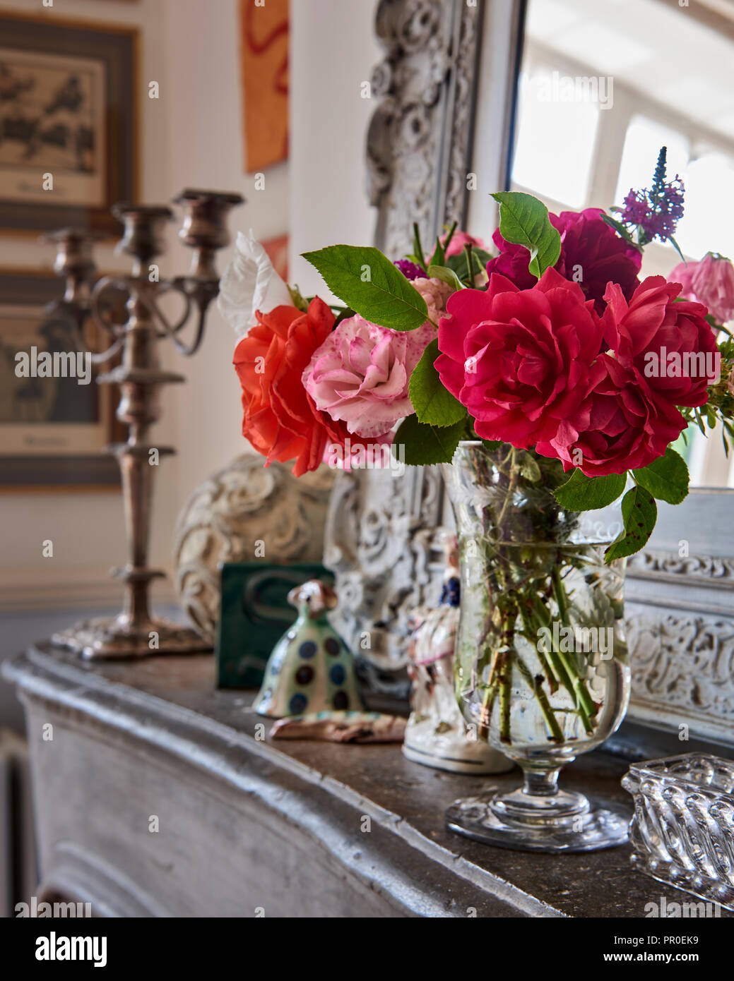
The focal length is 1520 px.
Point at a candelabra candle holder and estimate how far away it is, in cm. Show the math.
Position in the image: (141, 387)
Endpoints: (126, 653), (150, 206)
Apparent size = √((150 − 126)² + (653 − 206)²) = 448 px
Physical size ≈ 43.8 cm
Depth = focal length × physical size ÷ apparent size = 1520 × 43.8 ÷ 448 = 148.6 cm
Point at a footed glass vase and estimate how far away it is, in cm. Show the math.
Position in the image: (537, 646)
Endpoints: (519, 449), (554, 850)
Apparent size = √((554 − 519)² + (850 − 449)²) = 403 px
Physical size ≈ 23.7 cm
Depth = focal length × physical size ÷ apparent size = 1520 × 23.7 ÷ 403 = 89.4 cm
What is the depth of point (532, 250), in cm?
79.6
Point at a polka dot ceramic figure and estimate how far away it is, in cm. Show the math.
Position in the image: (309, 661)
Endpoints: (301, 714), (319, 581)
Apparent size = √((319 − 301)² + (714 − 581)²) = 134 px
Physical size ≈ 10.3 cm
Depth = focal length × physical size ÷ apparent size = 1520 × 10.3 ÷ 134 = 116.8 cm
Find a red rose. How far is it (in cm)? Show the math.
Position in the image: (520, 355)
Endpoints: (484, 437), (555, 273)
Apparent size = √((555 − 484)² + (437 − 273)²) = 179 px
Physical size ≈ 8.9 cm
Depth = focal length × physical size ÷ apparent size = 1520 × 8.9 ÷ 179 = 75.6 cm
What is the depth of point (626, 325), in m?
0.75
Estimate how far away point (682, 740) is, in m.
0.99
